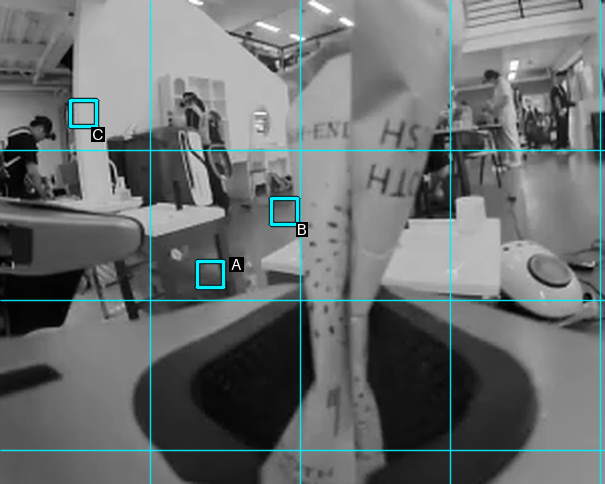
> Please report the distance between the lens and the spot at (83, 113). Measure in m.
2.39 metres.
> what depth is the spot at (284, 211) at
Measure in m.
3.63 metres.
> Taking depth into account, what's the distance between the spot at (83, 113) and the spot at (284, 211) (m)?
2.34 metres.
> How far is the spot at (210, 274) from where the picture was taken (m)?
1.76 metres.
